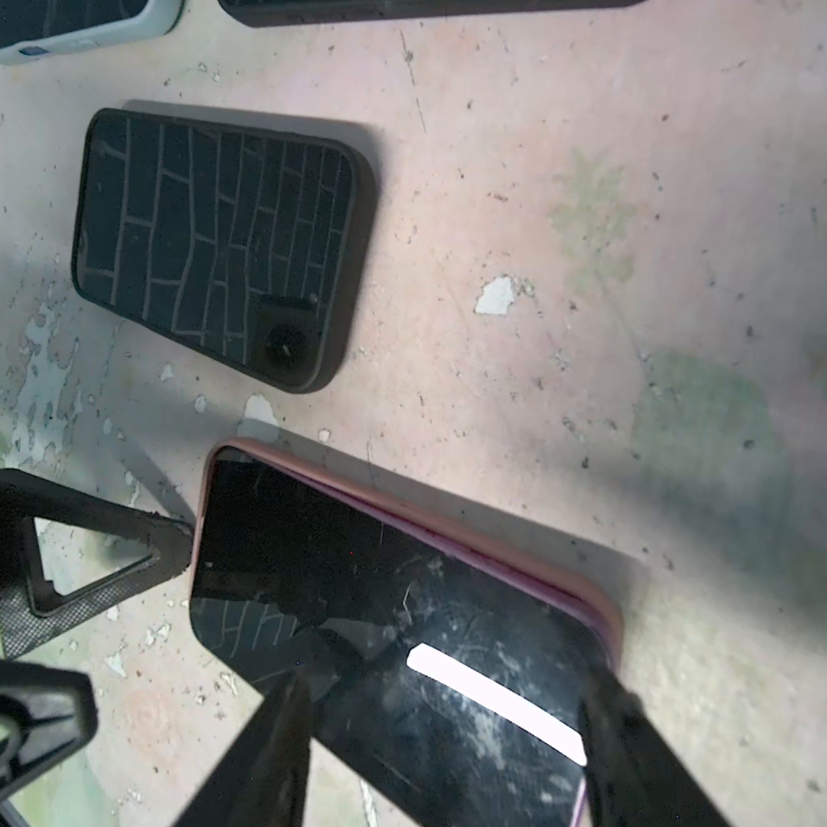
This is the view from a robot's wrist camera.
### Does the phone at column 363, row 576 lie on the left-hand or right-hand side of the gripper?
Left, I think.

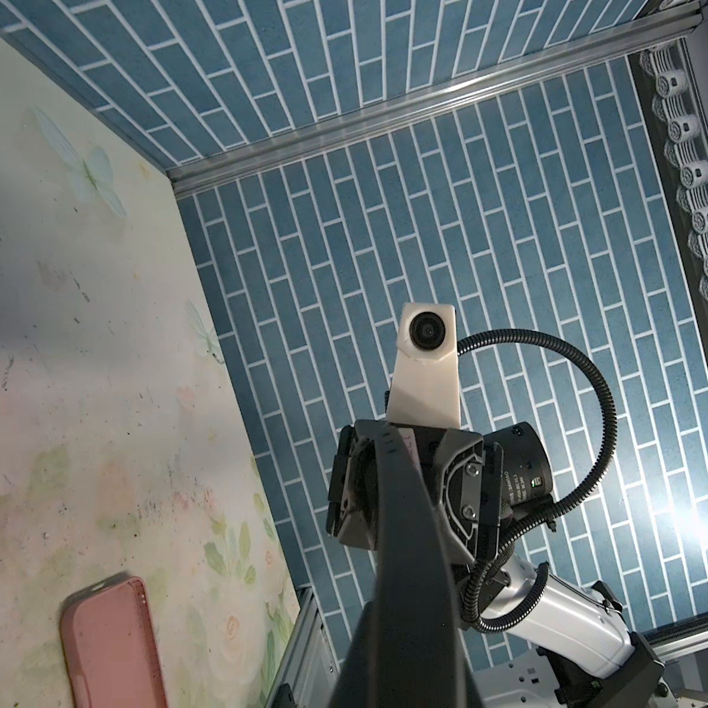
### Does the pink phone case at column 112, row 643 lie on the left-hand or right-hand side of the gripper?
Left, I think.

